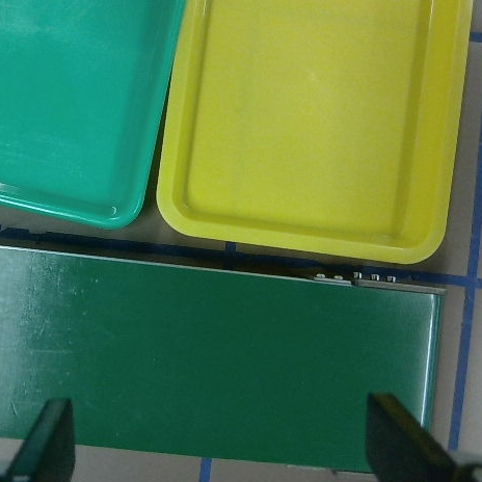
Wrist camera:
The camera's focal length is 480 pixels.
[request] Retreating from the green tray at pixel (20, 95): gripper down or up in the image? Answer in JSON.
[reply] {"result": "down"}
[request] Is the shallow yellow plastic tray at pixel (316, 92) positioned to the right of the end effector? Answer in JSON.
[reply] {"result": true}
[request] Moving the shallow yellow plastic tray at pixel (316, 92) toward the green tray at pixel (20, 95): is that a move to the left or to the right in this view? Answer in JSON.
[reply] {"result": "left"}
